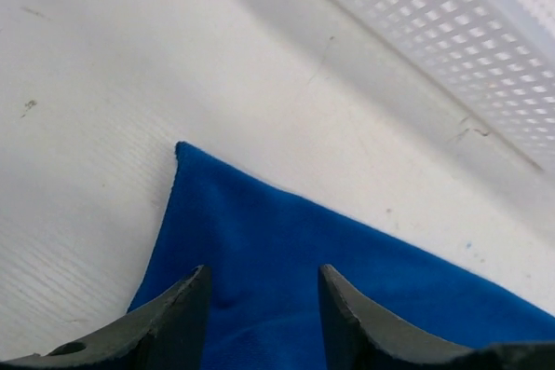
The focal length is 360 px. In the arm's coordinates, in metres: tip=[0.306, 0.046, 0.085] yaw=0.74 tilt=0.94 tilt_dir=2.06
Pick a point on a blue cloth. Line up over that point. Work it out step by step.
Blue cloth: pixel (263, 239)
Where the gripper would land: (231, 258)
Offset right in the picture ≈ 0.020 m
Offset up in the picture ≈ 0.012 m
Picture right, in the arm's axes = (cos(yaw), sin(yaw)) = (cos(0.74), sin(0.74)) = (0.738, 0.674)
Picture up, in the arm's axes = (-sin(yaw), cos(yaw)) = (-0.674, 0.738)
Move = offset right · picture right + offset up · picture up = 0.020 · (0.738, 0.674) + 0.012 · (-0.674, 0.738) = (0.007, 0.022) m
New position = tip + move = (0.306, 0.046) + (0.007, 0.022) = (0.313, 0.068) m
Length of the move = √(0.007² + 0.022²) = 0.023 m
Already lined up (within 0.02 m)? 0.023 ≥ 0.02, so no
